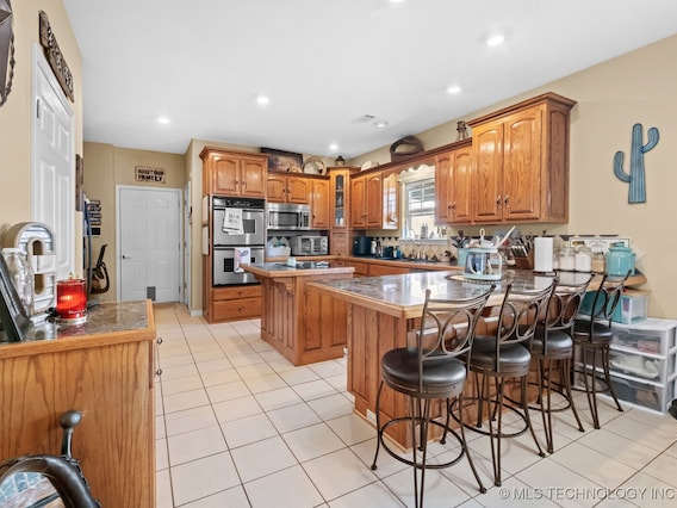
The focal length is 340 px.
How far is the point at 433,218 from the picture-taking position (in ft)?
16.7

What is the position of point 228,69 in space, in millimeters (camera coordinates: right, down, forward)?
(-1032, -1722, 3180)

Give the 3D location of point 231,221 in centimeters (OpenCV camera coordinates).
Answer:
(-159, -49, 507)

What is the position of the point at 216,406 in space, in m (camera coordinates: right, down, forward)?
(-0.92, 1.15, 2.57)

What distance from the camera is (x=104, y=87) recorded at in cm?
352

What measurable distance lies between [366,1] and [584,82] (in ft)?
7.58

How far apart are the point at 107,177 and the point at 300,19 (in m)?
4.70

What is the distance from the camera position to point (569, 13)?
2.42 metres

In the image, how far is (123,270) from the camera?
19.0ft

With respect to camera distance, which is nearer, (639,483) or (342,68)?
(639,483)

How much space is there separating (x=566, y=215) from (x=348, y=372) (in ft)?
8.64

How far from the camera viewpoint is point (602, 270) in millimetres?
3073

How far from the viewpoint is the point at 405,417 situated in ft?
6.05

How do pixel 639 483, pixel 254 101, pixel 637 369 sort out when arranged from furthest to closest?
1. pixel 254 101
2. pixel 637 369
3. pixel 639 483

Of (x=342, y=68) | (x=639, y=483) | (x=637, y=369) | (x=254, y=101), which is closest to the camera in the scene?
(x=639, y=483)

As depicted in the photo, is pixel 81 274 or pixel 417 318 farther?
pixel 81 274

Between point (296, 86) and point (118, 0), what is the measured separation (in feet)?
5.39

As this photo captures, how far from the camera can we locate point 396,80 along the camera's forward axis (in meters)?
3.43

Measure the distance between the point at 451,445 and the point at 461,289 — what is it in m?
0.96

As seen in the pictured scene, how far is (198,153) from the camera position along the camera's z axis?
533 centimetres

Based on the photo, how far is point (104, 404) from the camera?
1.09 meters

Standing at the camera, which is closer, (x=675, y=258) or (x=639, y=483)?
(x=639, y=483)

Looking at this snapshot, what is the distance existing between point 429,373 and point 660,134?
288cm
